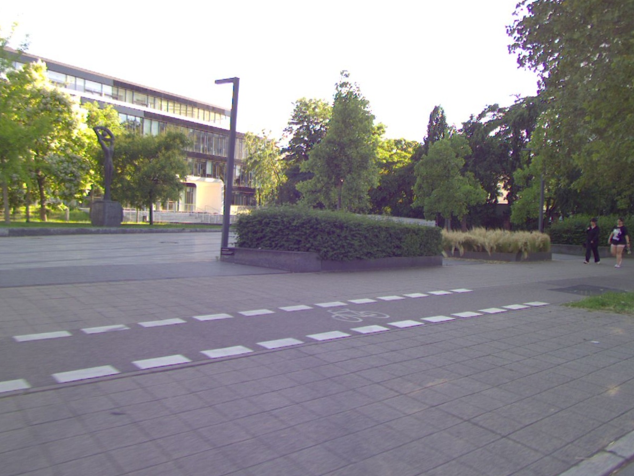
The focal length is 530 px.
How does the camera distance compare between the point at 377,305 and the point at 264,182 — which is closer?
the point at 377,305

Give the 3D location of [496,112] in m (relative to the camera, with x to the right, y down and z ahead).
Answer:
(19.38, -13.09, 58.65)

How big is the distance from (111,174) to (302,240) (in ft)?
63.0

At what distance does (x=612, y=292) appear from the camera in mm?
10349

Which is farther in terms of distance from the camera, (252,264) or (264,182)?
(264,182)

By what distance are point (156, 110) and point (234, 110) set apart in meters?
53.5

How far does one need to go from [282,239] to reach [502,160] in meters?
41.4

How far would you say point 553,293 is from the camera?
10.4 metres

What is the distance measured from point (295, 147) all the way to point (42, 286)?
5091cm

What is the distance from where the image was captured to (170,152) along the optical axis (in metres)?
28.4

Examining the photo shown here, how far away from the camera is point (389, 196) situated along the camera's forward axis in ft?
181

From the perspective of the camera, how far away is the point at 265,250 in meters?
12.6

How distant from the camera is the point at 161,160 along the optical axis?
27593 millimetres

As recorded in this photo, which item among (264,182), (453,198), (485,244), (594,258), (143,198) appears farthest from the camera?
(264,182)

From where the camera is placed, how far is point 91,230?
2268 cm

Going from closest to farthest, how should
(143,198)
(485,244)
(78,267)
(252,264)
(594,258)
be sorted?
(78,267) → (252,264) → (485,244) → (594,258) → (143,198)

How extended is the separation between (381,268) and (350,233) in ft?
3.80

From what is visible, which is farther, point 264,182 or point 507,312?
point 264,182

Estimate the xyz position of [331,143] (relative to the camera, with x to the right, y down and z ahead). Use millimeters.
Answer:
(559, -3615, 20968)

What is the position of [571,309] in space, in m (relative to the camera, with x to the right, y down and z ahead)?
(3.97, 1.07, 8.63)

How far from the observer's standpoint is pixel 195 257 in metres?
13.3

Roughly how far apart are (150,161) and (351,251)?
60.2 ft

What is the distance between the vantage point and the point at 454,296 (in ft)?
30.9
